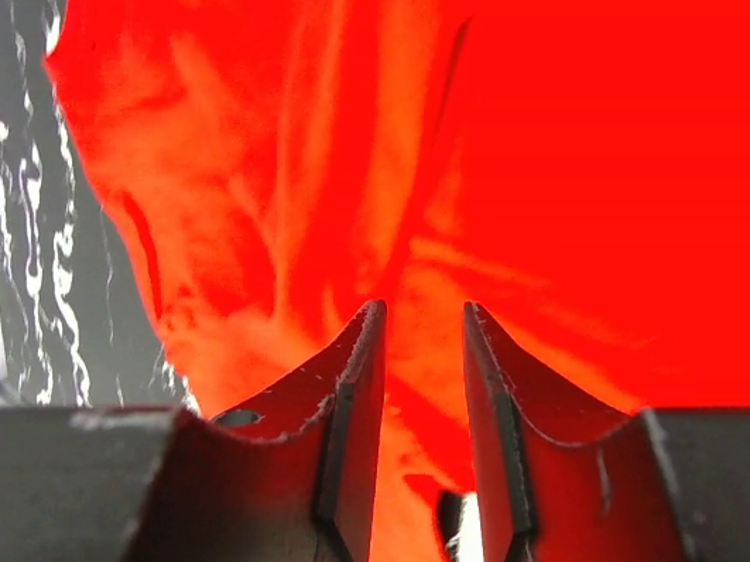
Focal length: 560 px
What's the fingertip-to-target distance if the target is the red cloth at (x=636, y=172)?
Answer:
The red cloth at (x=636, y=172) is 0.080 m away.
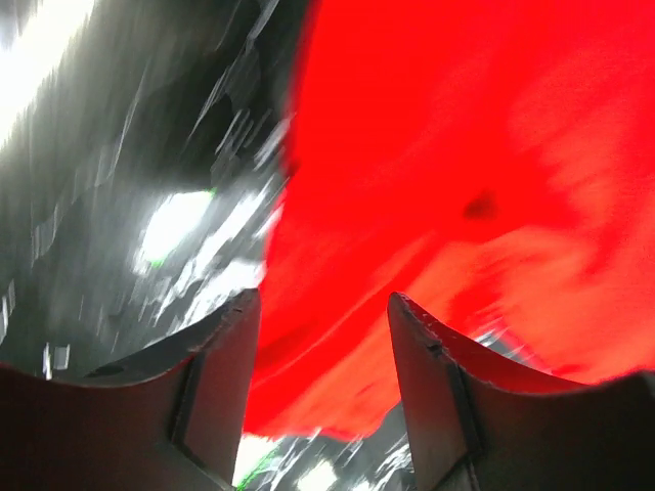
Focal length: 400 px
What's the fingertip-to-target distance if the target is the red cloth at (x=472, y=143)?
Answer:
The red cloth at (x=472, y=143) is 0.134 m away.
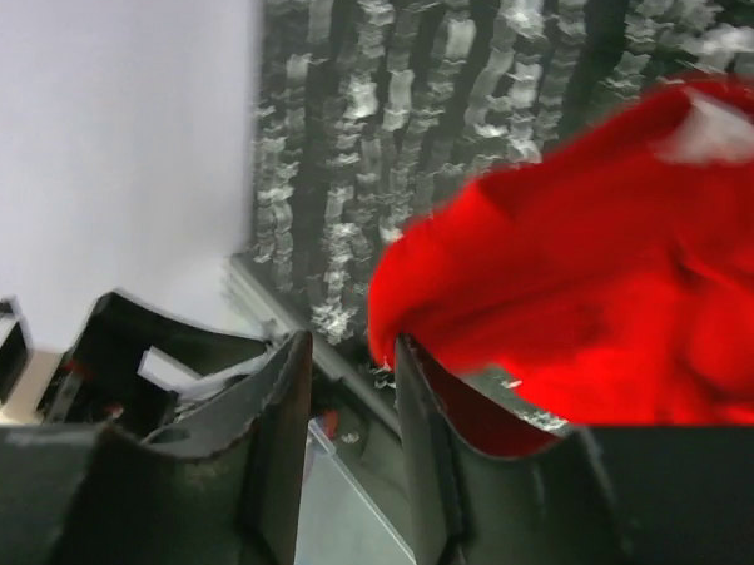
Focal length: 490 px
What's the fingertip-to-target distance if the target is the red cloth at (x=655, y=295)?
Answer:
The red cloth at (x=655, y=295) is 0.167 m away.
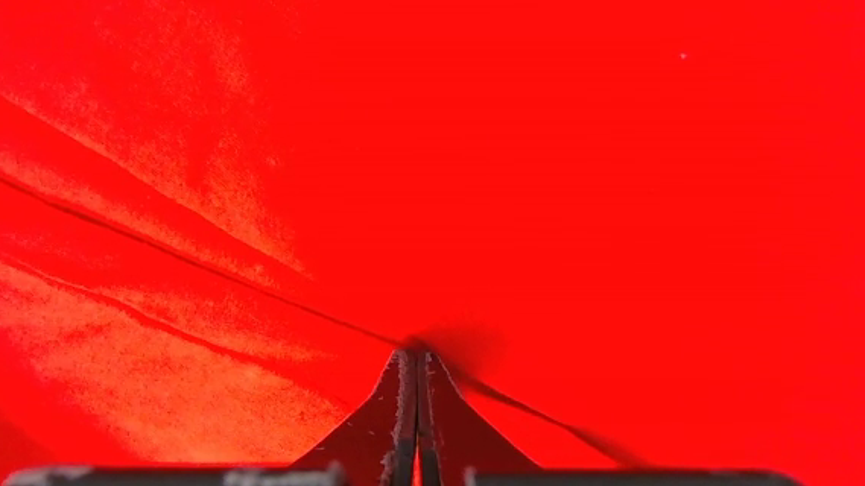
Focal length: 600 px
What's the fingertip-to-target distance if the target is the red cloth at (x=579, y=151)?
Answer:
The red cloth at (x=579, y=151) is 0.064 m away.
